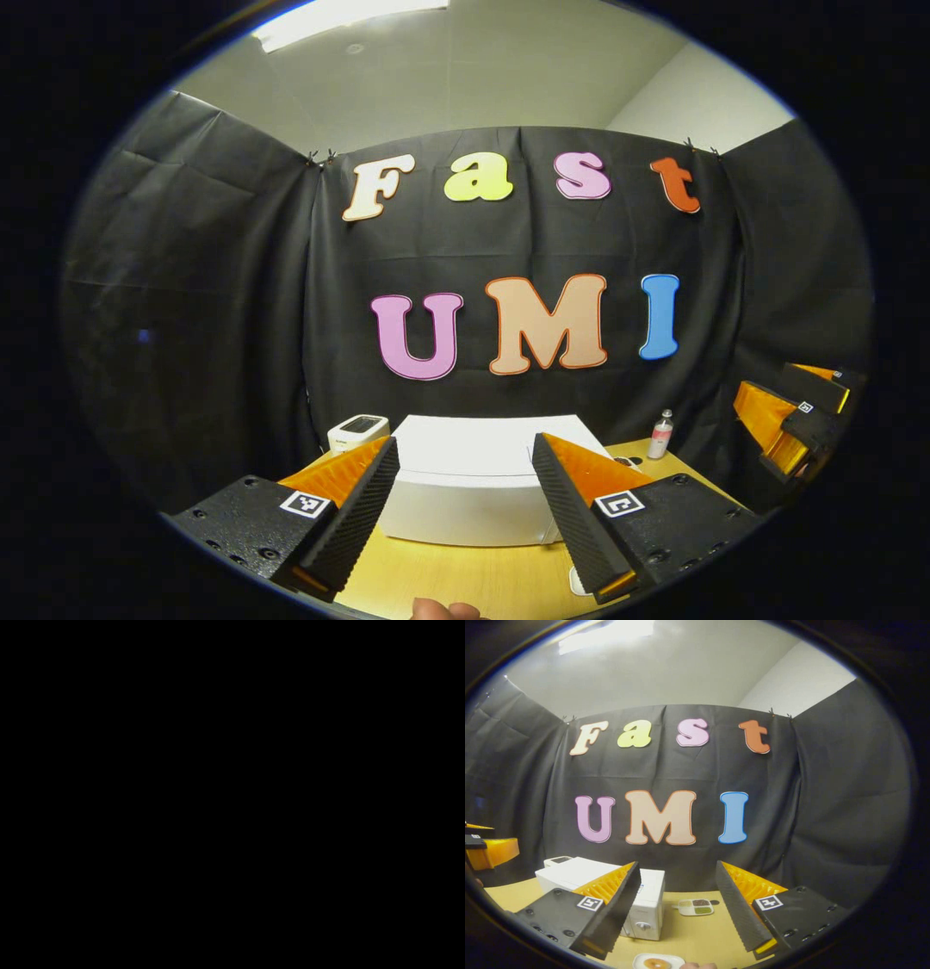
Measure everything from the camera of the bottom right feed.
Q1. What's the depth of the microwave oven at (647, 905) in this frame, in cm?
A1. 28.4 centimetres.

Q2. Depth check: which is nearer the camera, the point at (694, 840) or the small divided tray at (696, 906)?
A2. The small divided tray at (696, 906).

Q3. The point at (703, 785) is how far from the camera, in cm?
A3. 81.6 centimetres.

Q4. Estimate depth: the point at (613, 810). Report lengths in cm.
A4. 74.7 centimetres.

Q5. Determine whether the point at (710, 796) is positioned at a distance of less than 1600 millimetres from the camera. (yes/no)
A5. Yes.

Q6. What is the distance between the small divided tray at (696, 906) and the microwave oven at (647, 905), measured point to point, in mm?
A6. 402 millimetres.

